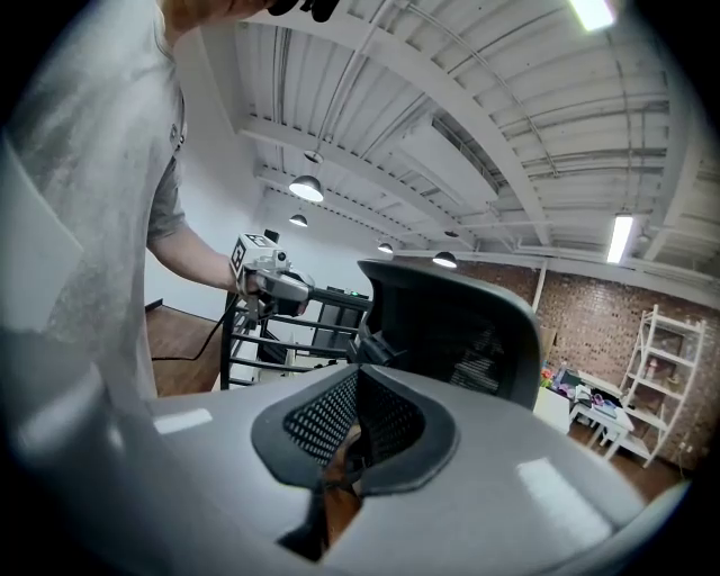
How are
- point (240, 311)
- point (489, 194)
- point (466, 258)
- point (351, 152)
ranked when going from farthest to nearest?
point (466, 258) → point (351, 152) → point (489, 194) → point (240, 311)

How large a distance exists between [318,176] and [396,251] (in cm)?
449.0

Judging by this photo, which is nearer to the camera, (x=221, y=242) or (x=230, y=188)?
(x=230, y=188)

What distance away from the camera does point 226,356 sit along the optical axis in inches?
34.01

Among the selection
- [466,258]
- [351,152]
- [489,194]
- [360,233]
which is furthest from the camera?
[360,233]

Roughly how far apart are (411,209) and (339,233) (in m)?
3.115

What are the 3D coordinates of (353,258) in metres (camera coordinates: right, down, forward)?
(-0.307, -1.049, 6.668)

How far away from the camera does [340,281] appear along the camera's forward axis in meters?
6.705

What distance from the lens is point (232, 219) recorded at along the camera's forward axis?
329.3 centimetres

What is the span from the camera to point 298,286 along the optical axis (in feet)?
0.831

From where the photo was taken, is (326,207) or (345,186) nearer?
(345,186)

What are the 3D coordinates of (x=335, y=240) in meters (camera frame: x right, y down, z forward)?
(-0.970, -1.677, 6.252)

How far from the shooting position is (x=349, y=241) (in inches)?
253.43

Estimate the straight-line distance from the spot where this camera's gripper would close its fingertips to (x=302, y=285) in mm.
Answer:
181

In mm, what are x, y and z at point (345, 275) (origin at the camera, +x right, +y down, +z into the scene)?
(-621, -381, 6716)

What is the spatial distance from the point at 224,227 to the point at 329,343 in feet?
20.493

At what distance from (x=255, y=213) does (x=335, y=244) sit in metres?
3.035

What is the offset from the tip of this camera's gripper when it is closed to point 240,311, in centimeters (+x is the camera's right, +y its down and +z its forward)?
(-72.3, 10.6, 78.5)

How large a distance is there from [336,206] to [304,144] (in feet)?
7.419

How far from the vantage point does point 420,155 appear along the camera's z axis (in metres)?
1.690

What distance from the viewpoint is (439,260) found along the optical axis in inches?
134.16

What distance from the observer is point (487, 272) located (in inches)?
144.32

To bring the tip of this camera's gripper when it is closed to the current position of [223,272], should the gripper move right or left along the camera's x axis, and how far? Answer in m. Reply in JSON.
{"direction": "left", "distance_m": 0.283}

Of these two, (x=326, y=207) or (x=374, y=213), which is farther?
(x=326, y=207)

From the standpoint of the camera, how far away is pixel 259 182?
3.927 metres

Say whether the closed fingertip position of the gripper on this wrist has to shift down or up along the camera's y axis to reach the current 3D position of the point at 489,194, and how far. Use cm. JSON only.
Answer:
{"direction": "up", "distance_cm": 127.8}

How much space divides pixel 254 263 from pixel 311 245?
20.009 feet
